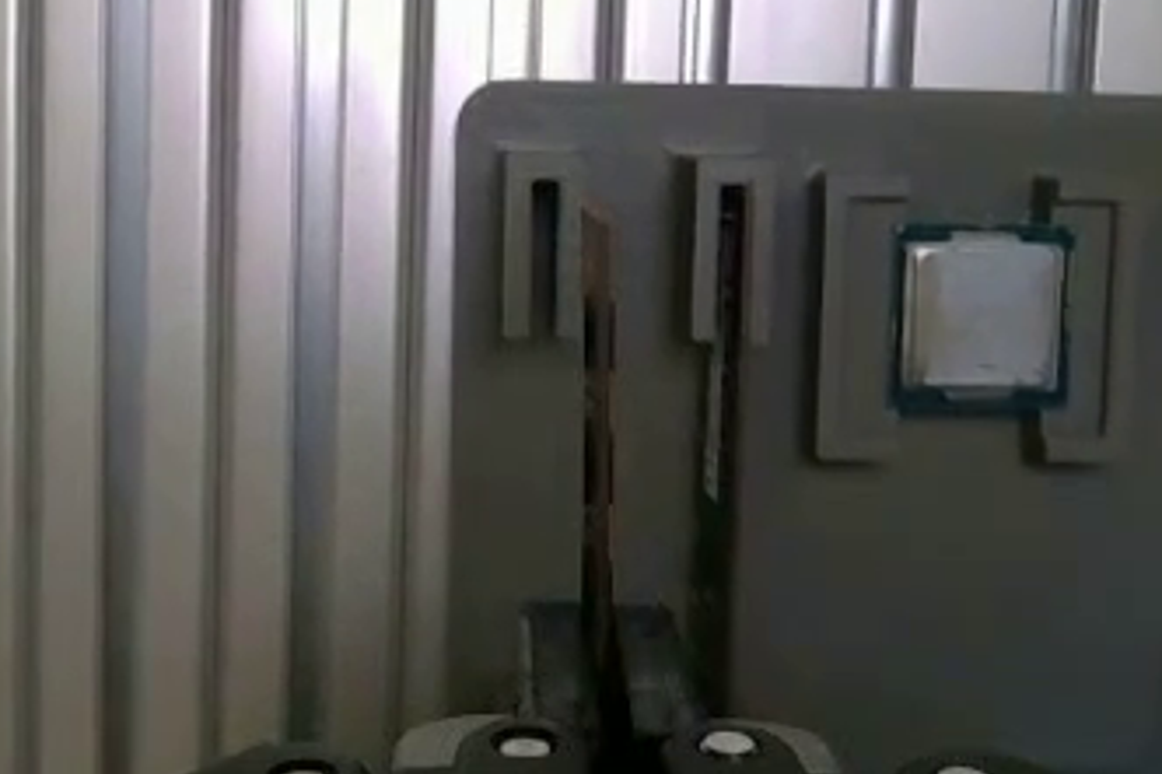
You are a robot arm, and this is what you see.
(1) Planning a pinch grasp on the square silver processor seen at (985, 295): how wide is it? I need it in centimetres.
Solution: Probably around 3.2 centimetres.
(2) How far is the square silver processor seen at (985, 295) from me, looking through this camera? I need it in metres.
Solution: Maybe 0.274 metres.
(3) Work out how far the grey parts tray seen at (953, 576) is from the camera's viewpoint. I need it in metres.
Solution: Around 0.291 metres.
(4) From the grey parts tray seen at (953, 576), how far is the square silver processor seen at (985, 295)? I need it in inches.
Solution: About 2.4 inches.
